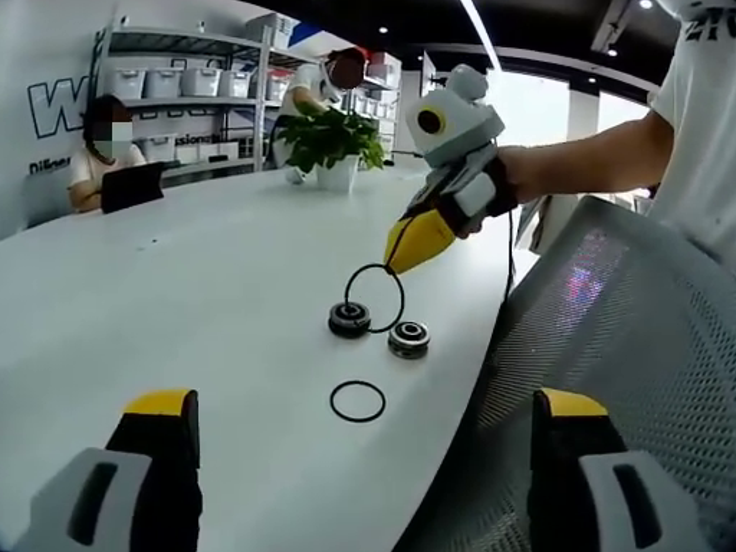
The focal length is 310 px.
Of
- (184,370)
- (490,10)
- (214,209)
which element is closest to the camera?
(184,370)

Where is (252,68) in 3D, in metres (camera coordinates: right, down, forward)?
(-1.257, -2.178, 2.503)

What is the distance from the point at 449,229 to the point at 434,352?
5.73 inches

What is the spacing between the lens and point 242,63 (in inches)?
95.31

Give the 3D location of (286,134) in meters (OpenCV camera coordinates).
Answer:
(-0.266, -0.453, 0.881)

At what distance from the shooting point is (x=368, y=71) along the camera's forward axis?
3963 millimetres

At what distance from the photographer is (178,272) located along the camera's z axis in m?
0.39

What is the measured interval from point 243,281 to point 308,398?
22.2cm

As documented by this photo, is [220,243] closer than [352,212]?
Yes

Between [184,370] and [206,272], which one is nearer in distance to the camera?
[184,370]

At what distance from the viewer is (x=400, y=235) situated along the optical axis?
21.2 cm

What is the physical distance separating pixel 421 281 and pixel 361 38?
4.88m

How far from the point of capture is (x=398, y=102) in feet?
15.93

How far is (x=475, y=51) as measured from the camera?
13.328ft

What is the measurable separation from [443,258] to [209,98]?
7.520ft

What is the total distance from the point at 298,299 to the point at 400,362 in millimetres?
153

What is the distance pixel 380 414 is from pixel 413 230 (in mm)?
143

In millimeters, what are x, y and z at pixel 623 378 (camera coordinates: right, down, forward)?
(168, 72, 140)

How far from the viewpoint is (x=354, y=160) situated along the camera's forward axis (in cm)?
95.7

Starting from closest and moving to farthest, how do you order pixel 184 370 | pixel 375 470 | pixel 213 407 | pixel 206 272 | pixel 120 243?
pixel 375 470 → pixel 213 407 → pixel 184 370 → pixel 206 272 → pixel 120 243

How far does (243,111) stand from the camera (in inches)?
103.28

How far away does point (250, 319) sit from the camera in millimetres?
317

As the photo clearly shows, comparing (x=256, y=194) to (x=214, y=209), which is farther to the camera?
(x=256, y=194)
